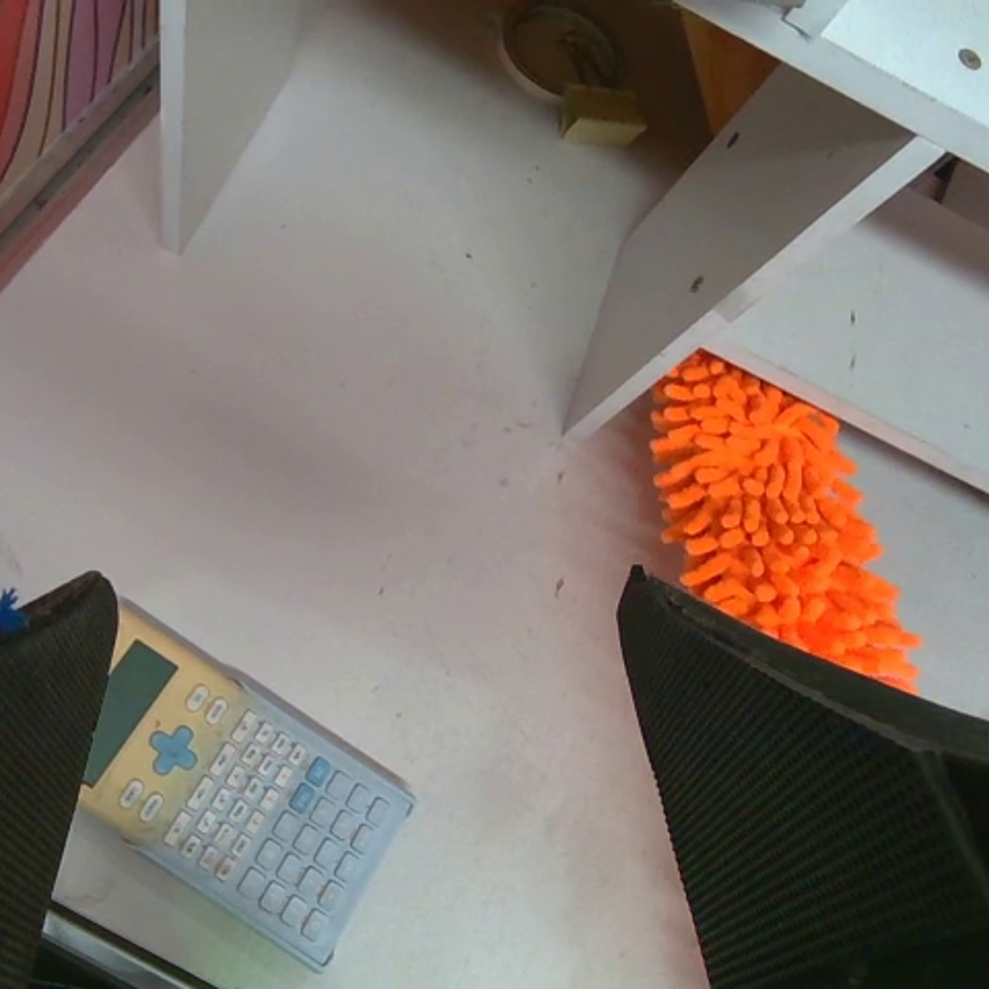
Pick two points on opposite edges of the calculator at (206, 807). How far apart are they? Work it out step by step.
Physical size ≈ 8.2 cm
Edges: (165, 869), (279, 700)
Size in pixels = √((279 - 165)² + (869 - 700)²) = 204 px
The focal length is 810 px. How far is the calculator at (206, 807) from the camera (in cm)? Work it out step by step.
Depth = focal length · physical size / size in pixels = 810 · 8.2 / 204 = 32.6 cm
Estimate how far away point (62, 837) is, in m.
0.125
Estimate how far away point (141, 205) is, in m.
0.443
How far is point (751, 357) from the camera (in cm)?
35.4
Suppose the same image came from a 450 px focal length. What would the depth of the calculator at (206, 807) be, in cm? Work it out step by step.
Depth = focal length · physical size / size in pixels = 450 · 8.2 / 204 = 18.1 cm
